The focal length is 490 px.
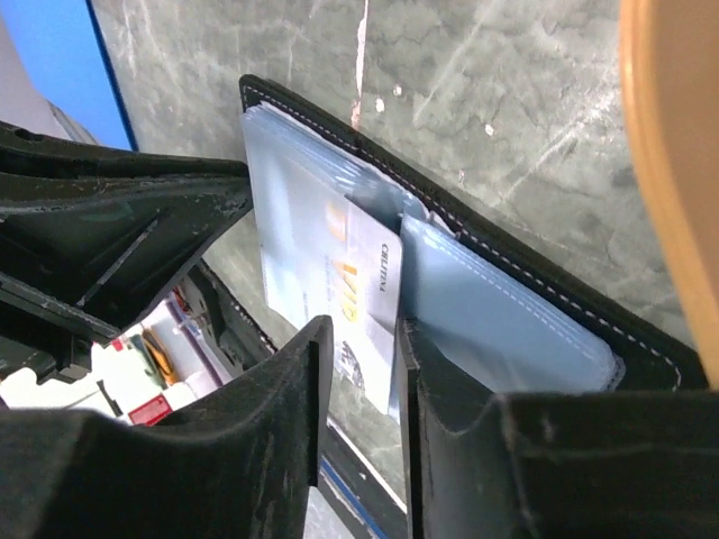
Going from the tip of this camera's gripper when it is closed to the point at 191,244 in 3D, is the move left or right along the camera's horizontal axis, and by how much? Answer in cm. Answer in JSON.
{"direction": "left", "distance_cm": 7.1}

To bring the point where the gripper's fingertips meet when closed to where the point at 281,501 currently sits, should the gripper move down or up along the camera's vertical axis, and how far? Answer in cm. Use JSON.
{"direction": "down", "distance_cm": 1.9}

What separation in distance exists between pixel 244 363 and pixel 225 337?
0.092ft

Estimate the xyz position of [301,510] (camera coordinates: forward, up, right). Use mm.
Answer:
(99, -49, -12)

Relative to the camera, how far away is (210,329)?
0.386 meters

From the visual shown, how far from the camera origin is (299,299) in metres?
0.195

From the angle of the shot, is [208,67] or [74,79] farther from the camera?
[74,79]

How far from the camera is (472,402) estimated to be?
7.9cm

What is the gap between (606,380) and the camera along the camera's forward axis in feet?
0.318

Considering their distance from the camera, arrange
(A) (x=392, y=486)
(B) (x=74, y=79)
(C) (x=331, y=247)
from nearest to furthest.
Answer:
(C) (x=331, y=247) < (A) (x=392, y=486) < (B) (x=74, y=79)

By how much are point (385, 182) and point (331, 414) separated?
0.180 meters

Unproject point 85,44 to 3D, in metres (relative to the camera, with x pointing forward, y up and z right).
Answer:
(0.322, 0.146, -0.178)

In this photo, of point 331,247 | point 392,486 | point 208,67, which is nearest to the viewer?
point 331,247

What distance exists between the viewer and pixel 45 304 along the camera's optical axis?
176 millimetres

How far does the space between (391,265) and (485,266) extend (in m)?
0.032

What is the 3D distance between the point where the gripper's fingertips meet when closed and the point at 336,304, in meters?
0.026

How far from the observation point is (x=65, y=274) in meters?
0.185

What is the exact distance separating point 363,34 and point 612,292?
0.085 meters

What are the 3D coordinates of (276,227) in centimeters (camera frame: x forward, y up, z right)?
(18.2, 1.6, -3.0)

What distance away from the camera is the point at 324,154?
0.475 ft

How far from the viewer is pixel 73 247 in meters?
0.182

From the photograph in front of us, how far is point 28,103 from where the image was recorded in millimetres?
560

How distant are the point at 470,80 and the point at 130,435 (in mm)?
92

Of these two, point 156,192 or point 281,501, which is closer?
point 281,501

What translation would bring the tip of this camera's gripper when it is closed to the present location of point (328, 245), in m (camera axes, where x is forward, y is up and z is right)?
(0.008, 0.026, -0.012)

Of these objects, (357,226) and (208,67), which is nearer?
(357,226)

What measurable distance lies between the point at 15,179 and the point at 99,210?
0.084 ft
